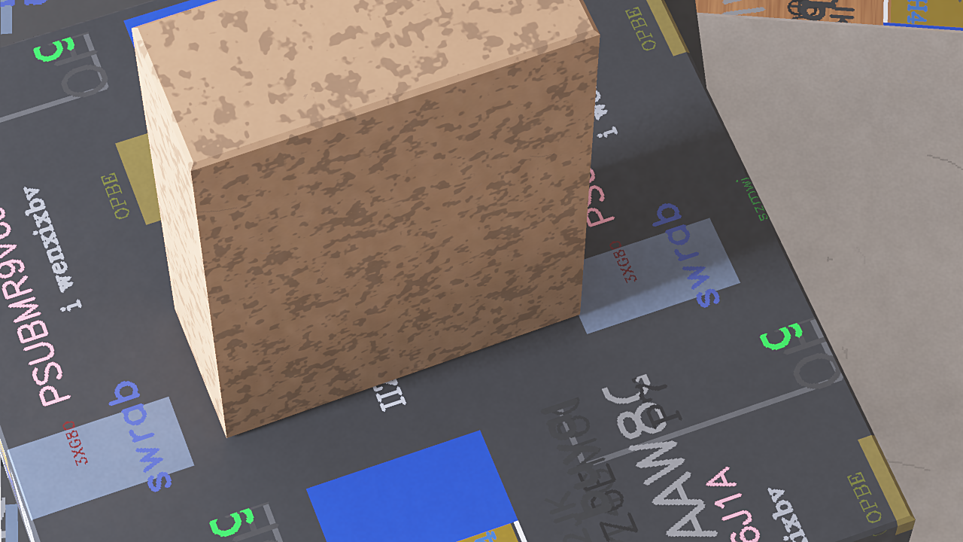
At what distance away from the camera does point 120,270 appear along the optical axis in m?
0.615

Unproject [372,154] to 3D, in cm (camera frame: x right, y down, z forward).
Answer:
(-1.7, -1.9, 53.2)

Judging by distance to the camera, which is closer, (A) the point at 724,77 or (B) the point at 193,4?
(B) the point at 193,4

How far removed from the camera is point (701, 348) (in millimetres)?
608

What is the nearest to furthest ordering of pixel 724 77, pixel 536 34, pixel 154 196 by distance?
pixel 536 34, pixel 154 196, pixel 724 77

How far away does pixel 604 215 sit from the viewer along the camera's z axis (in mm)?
621

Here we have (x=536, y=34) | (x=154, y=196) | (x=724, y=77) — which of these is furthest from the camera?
(x=724, y=77)

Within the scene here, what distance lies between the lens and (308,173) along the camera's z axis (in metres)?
0.530

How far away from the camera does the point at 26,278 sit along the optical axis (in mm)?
614

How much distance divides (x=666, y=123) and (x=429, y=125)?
109 mm

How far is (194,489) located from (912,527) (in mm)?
128

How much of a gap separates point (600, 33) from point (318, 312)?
0.333 ft

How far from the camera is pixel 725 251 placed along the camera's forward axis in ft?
2.027

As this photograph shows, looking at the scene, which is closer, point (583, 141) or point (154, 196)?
point (583, 141)

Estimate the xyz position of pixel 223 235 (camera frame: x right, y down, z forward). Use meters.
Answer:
(-0.041, -0.006, 0.536)

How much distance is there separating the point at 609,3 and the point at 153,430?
0.125 meters

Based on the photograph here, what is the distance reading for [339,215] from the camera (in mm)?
545

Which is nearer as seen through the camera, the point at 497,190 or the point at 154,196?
the point at 497,190

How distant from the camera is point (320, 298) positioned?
56.6 cm

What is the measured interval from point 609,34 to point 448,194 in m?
0.098

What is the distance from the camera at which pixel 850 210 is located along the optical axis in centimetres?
69.7

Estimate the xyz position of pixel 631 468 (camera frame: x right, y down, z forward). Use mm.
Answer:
(27, 35, 596)
